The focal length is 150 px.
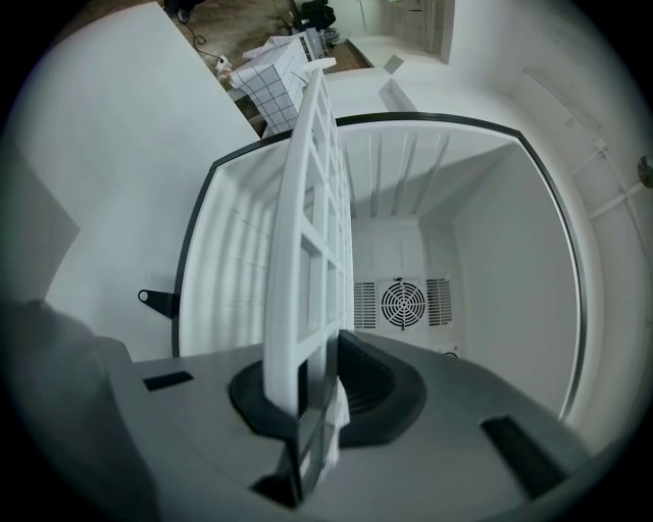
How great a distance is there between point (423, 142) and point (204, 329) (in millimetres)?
351

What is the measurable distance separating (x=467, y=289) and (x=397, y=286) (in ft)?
0.438

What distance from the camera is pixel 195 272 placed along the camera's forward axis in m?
0.150

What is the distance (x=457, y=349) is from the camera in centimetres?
22.1

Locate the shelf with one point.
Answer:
(282,296)

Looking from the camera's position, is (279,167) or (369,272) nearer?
(279,167)

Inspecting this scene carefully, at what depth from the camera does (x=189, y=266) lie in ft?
0.469

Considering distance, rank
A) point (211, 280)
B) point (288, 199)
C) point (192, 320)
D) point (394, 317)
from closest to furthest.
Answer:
point (288, 199) → point (192, 320) → point (211, 280) → point (394, 317)

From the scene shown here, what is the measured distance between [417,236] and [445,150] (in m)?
0.170

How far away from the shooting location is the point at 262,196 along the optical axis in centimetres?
21.9

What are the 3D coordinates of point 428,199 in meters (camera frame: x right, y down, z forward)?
(0.170, -0.105, 0.236)

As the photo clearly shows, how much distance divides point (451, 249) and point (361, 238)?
18.4 cm

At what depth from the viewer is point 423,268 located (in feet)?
0.886

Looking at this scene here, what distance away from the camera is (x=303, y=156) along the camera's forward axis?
6.5 centimetres

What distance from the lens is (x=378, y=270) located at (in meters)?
0.290

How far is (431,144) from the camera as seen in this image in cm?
14.0

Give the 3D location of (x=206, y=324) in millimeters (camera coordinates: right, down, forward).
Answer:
(-158, 83, 156)

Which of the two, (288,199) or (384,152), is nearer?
(288,199)
